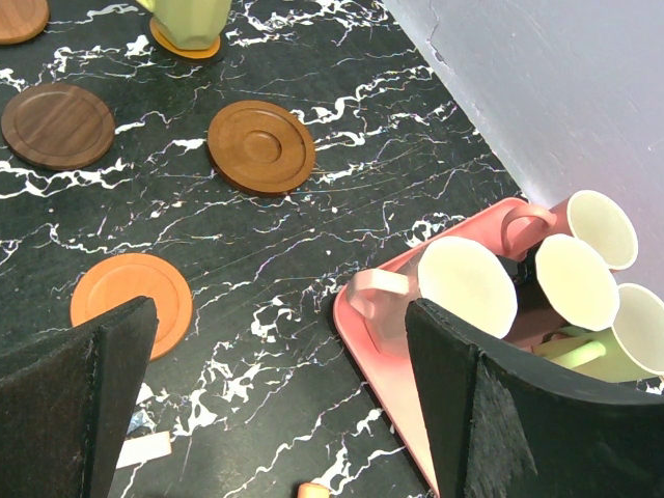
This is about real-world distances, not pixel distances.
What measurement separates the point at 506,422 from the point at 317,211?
378 millimetres

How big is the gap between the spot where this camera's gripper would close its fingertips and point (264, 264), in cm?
26.0

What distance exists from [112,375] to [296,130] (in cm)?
39.0

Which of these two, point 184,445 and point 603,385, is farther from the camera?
point 184,445

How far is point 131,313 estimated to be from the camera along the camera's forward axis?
0.12 m

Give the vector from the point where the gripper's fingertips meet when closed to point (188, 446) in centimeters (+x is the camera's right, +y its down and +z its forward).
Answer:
(-8.8, 12.6, 17.4)

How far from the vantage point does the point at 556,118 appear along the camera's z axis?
539 mm

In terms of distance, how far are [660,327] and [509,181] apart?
0.23 m

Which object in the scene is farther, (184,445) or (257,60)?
(257,60)

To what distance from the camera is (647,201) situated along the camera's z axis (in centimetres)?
50.1

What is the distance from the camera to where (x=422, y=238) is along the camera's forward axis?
1.598 ft

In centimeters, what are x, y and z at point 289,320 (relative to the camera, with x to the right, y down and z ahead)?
(-3.7, 6.2, 39.2)

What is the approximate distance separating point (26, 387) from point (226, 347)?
0.29 metres

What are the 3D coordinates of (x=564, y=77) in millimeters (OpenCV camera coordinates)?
(257, -190, 515)

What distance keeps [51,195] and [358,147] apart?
0.31 m

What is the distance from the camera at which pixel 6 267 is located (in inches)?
12.69

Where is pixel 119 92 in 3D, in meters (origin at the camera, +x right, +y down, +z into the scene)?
(-0.204, -0.150, 0.419)

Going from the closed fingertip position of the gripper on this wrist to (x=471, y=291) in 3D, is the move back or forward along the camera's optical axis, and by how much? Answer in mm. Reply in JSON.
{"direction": "forward", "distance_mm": 189}

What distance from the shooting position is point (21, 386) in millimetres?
74

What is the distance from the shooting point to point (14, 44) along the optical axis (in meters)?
0.40

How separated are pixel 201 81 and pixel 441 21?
33.7 centimetres

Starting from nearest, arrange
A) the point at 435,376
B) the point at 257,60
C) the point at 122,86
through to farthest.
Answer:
1. the point at 435,376
2. the point at 122,86
3. the point at 257,60

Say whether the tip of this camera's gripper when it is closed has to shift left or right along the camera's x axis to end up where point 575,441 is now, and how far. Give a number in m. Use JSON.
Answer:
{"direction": "right", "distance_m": 0.050}

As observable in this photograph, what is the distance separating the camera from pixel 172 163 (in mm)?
410

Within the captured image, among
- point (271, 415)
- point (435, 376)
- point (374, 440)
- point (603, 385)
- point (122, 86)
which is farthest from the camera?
point (122, 86)

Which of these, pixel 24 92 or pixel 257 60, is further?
pixel 257 60

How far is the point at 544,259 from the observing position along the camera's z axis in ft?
1.23
